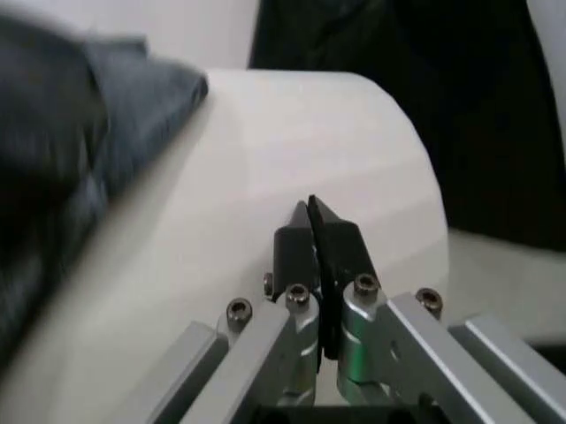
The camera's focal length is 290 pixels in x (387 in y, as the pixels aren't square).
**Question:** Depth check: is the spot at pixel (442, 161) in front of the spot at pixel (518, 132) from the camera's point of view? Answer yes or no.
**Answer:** No.

